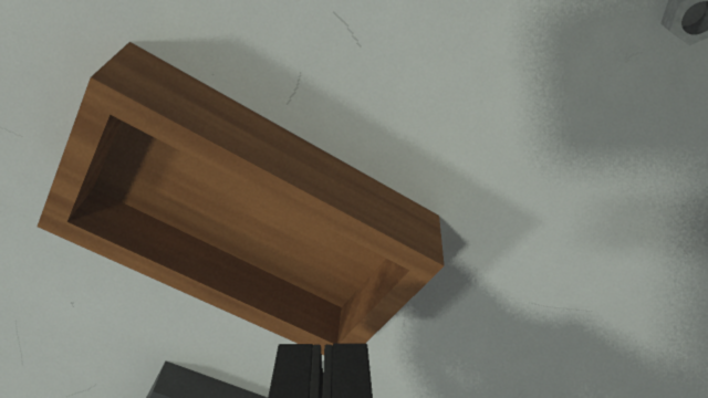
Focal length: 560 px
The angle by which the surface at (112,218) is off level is 90°.
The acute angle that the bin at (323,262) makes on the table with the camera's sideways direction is 32°.
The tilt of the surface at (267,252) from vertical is 90°.
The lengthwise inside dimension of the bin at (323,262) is 0.074 metres.
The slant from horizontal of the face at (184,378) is 90°.
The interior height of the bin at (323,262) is 0.014 metres.
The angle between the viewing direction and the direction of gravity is 36°.
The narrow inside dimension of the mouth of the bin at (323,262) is 0.034 metres.
